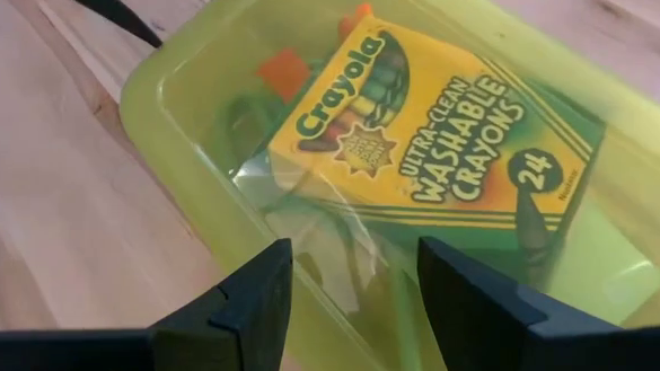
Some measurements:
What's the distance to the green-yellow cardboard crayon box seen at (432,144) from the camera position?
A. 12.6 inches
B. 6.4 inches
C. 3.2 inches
B. 6.4 inches
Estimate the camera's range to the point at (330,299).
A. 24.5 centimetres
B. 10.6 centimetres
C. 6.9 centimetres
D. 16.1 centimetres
D. 16.1 centimetres
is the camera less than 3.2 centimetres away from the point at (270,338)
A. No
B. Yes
A. No
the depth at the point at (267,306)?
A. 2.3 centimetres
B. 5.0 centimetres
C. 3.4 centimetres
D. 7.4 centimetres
D. 7.4 centimetres
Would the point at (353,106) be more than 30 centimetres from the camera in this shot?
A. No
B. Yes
A. No
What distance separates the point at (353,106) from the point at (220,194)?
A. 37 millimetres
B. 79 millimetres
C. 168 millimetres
B. 79 millimetres
